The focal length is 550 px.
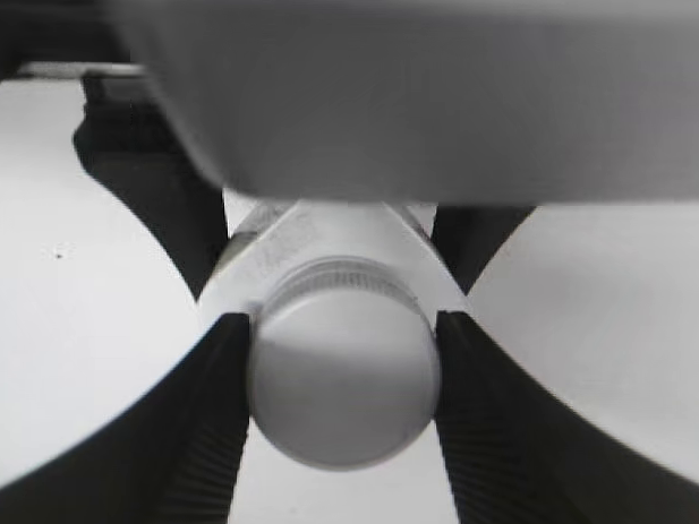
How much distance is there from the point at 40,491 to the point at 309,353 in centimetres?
5.1

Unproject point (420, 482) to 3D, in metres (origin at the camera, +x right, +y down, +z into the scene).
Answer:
(0.032, 0.099, 0.255)

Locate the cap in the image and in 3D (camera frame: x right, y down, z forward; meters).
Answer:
[342, 379], at (-0.001, 0.023, 0.108)

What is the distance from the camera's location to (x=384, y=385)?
10.8 cm

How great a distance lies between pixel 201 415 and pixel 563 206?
7.44 inches

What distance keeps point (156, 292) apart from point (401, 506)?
14.4cm

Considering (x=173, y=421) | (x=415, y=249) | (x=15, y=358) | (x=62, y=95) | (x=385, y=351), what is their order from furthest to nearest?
(x=15, y=358) → (x=62, y=95) → (x=415, y=249) → (x=385, y=351) → (x=173, y=421)

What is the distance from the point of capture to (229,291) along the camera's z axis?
0.433 ft

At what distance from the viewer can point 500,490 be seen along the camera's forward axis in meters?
0.08

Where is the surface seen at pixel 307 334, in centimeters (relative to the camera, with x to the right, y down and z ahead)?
(-0.8, 1.4, 10.5)

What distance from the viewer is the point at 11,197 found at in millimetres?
214

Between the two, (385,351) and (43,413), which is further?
(43,413)

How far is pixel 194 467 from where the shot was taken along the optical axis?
7.9 centimetres

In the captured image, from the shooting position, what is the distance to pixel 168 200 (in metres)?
0.13

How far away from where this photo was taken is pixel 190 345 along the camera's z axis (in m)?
0.23

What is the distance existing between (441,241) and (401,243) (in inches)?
1.74

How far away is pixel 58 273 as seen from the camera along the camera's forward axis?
22.1cm

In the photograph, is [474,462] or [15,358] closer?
[474,462]
